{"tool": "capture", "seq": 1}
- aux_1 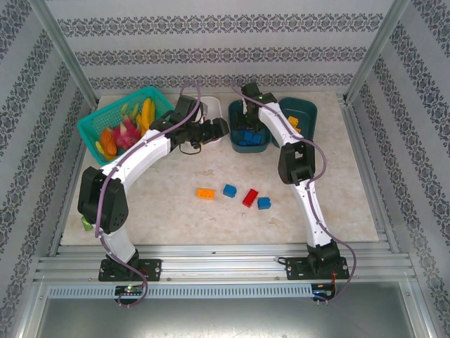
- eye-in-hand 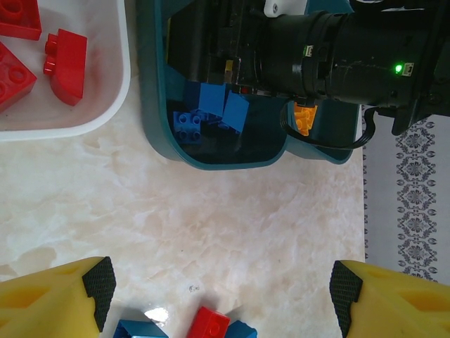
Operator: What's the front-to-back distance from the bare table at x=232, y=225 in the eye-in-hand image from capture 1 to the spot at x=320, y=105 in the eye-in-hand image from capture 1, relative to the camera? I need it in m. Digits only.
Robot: 0.121
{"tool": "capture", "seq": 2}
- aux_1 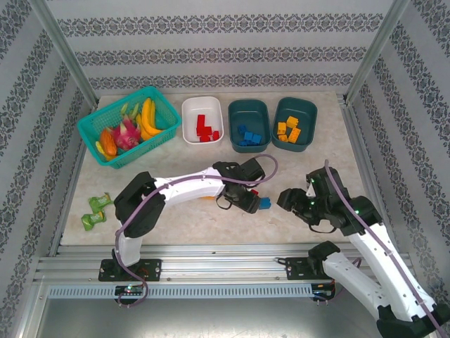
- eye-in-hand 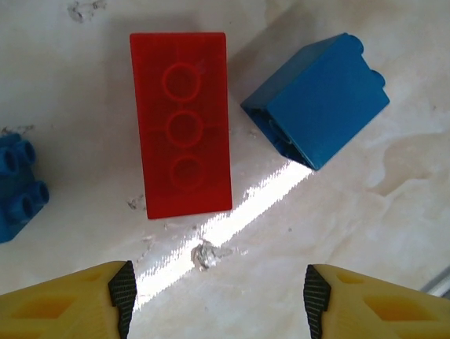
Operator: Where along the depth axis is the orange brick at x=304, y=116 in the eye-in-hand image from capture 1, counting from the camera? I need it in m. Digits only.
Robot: 0.374
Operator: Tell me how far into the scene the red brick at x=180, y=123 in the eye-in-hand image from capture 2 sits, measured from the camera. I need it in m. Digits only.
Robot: 0.108
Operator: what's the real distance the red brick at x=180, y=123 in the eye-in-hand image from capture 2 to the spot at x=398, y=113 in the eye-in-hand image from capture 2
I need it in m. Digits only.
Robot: 0.111
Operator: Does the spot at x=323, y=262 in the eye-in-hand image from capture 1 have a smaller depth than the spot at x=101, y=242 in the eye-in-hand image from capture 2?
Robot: no
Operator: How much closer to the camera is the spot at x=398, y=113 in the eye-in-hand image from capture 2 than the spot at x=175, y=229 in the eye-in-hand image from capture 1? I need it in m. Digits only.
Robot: 0.144
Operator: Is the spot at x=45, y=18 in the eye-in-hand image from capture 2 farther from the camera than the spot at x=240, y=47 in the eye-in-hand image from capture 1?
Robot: no
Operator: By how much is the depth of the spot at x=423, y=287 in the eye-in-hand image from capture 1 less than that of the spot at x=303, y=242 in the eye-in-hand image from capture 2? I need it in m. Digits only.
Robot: 0.086
